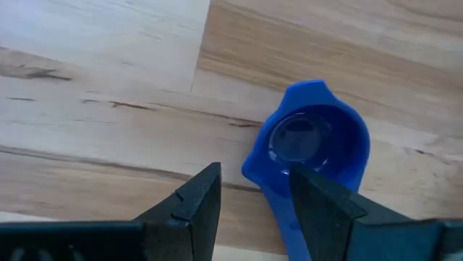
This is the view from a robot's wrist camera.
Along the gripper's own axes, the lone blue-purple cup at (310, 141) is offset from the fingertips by 2.8 cm to the right, 0.8 cm up and 1.7 cm forward.
